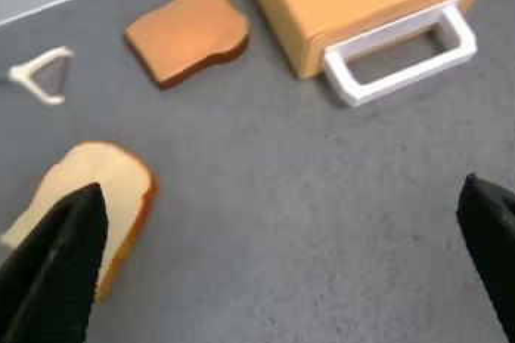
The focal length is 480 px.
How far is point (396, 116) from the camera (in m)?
0.49
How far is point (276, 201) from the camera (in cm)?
46.9
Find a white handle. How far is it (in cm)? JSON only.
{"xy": [455, 33], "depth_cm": 47.3}
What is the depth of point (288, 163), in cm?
48.0
